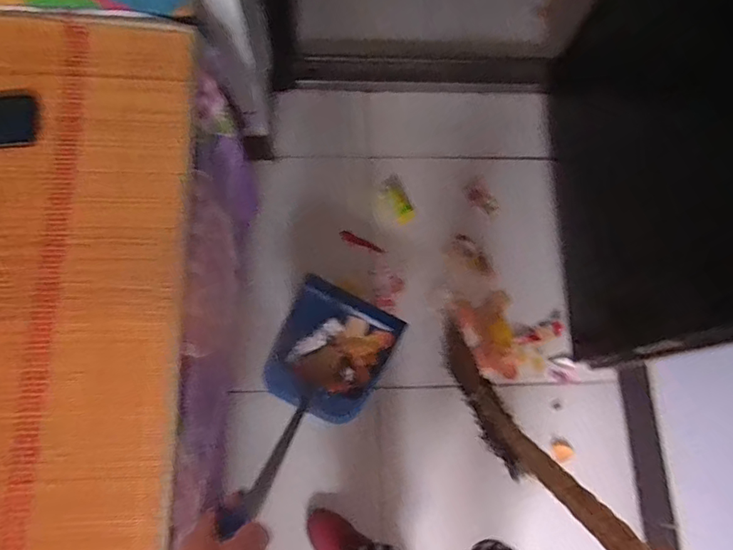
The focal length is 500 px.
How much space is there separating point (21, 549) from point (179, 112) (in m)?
0.590

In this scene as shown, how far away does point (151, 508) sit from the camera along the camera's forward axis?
59.4cm

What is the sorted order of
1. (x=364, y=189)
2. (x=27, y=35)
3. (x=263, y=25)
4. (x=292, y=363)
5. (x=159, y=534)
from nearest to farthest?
1. (x=159, y=534)
2. (x=27, y=35)
3. (x=292, y=363)
4. (x=263, y=25)
5. (x=364, y=189)

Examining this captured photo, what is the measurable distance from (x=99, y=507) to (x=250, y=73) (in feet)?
2.639

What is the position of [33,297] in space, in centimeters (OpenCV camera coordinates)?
(-44.5, 3.1, 66.8)

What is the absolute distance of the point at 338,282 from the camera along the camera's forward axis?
1.278 m

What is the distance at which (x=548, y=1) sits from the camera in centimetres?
163.4

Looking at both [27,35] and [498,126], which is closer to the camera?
[27,35]

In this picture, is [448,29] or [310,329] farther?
[448,29]

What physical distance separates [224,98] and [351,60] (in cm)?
64.8

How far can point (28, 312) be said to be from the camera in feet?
2.162

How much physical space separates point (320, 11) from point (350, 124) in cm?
68.1

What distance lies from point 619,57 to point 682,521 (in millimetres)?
1093

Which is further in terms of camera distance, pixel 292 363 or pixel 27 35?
pixel 292 363

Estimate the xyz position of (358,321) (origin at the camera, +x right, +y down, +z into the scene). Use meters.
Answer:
(-0.017, 0.102, 1.089)

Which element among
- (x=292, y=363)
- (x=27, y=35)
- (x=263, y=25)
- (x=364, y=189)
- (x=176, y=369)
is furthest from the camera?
(x=364, y=189)

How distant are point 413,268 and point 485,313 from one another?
21.4 cm

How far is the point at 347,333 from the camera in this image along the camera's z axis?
1076 millimetres

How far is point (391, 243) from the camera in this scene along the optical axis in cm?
129.7

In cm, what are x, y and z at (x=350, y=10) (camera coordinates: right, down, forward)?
(-5.5, -91.5, 172.8)

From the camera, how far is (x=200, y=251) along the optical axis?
0.754m

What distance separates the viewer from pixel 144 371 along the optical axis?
0.637m

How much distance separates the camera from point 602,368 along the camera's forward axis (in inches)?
47.97
